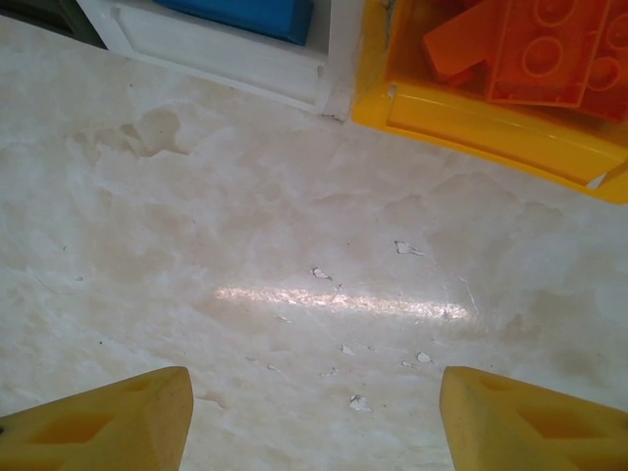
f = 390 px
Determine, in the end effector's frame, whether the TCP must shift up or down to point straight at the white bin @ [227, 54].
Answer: In gripper coordinates, pointing straight at the white bin @ [227, 54] requires the gripper to move up.
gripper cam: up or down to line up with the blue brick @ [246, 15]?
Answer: Up in the wrist-cam view.
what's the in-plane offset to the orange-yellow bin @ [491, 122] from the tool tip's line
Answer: Roughly 6.8 cm to the right and 4.9 cm up.
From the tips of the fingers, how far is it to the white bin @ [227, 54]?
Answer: I'd put it at 13.9 cm.
